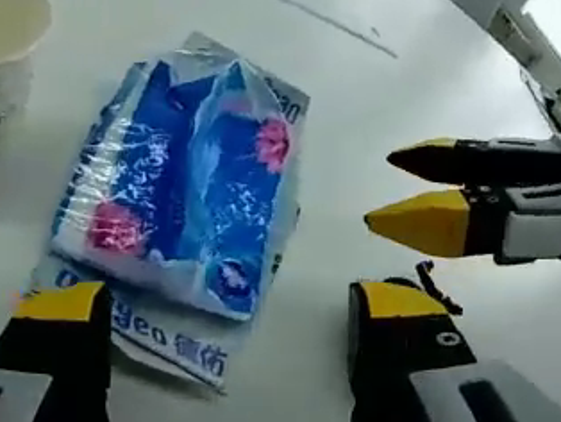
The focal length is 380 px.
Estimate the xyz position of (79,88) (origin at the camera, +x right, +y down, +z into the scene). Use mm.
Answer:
(-122, -71, 197)

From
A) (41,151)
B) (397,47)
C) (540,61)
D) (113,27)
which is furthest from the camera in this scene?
(540,61)

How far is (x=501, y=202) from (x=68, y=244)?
18.5cm

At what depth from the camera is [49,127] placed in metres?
0.177

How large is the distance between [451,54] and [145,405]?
0.762m

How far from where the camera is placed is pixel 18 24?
0.403ft

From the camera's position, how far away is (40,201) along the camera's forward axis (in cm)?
16.2

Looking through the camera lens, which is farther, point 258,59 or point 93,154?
point 258,59

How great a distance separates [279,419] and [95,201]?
150 mm

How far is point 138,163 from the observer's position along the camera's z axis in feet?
0.560

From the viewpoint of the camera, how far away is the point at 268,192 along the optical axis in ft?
0.729

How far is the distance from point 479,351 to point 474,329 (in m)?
0.023

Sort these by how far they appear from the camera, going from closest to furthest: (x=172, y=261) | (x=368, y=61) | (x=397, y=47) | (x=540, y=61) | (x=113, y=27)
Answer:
(x=172, y=261) → (x=113, y=27) → (x=368, y=61) → (x=397, y=47) → (x=540, y=61)

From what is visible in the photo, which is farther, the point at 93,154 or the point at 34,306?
the point at 93,154

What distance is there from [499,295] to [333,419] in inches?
10.43

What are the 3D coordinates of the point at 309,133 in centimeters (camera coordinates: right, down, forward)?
(2.4, -6.2, 29.9)

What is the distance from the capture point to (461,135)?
48.5cm

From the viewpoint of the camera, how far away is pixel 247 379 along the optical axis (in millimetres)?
188

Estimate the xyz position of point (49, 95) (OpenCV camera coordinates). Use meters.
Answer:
(-0.136, -0.062, 0.184)

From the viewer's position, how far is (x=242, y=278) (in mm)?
190

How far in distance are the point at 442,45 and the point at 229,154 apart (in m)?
0.641

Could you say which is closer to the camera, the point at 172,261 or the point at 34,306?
the point at 34,306

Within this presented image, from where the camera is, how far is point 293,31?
1.176 feet
